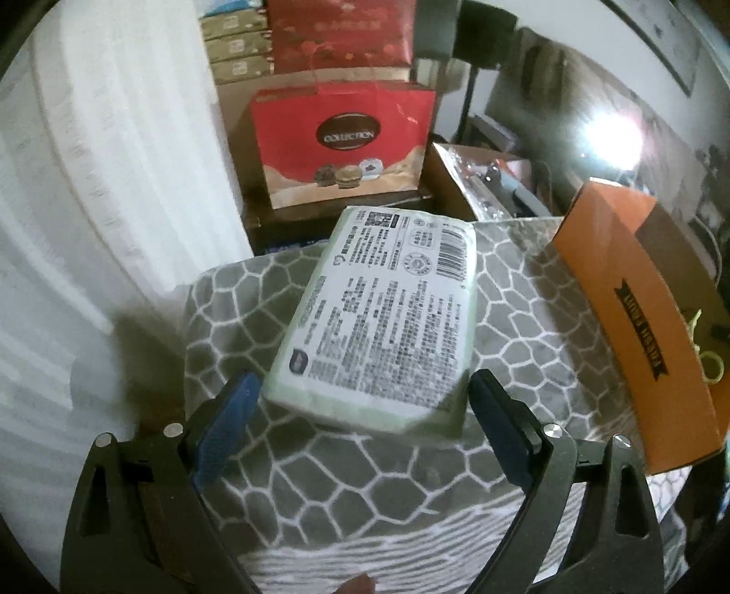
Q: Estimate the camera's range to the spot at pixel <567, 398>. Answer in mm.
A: The depth is 174 millimeters.
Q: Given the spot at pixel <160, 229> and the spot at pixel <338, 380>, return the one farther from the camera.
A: The more distant is the spot at pixel <160, 229>.
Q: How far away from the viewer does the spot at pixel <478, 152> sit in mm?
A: Around 658 millimeters.
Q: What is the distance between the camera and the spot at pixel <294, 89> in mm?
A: Around 384 millimeters.
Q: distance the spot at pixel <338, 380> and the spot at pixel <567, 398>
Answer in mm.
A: They're about 195 millimeters apart.
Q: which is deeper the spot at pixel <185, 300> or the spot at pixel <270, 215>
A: The spot at pixel <270, 215> is farther.
